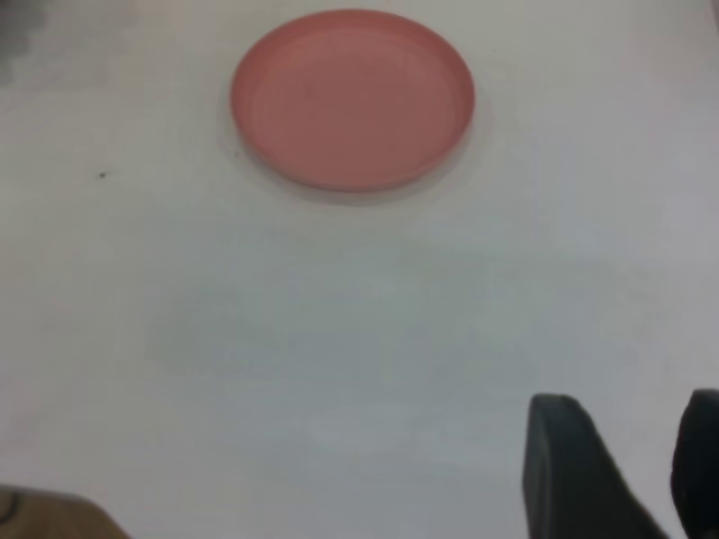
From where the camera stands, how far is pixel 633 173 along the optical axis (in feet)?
1.81

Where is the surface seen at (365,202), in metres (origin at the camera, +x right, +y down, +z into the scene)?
(0.010, -0.057, 0.537)

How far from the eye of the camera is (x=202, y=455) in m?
0.43

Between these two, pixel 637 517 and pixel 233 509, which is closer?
pixel 637 517

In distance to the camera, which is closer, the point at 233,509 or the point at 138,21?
the point at 233,509

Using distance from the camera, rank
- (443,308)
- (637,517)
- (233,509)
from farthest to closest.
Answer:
(443,308)
(233,509)
(637,517)

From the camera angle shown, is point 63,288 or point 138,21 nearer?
point 63,288

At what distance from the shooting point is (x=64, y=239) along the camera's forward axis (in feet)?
1.70

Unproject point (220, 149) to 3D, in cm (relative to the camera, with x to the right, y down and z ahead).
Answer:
(-10.9, -10.4, 56.5)

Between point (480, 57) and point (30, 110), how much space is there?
15.54 inches

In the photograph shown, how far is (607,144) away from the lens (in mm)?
568

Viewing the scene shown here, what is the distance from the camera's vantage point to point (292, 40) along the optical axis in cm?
61.9

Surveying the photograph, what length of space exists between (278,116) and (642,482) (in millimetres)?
389

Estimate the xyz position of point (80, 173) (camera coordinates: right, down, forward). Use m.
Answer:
(-0.219, -0.082, 0.552)

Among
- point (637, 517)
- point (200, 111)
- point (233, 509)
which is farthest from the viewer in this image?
point (200, 111)

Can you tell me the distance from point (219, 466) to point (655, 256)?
1.132ft

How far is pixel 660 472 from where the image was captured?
42.8 centimetres

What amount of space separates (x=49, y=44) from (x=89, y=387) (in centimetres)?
35.0

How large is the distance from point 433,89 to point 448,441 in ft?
1.02

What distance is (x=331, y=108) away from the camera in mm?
585

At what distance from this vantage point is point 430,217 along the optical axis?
530 mm

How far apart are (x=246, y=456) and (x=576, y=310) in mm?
249

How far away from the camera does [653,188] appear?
544mm
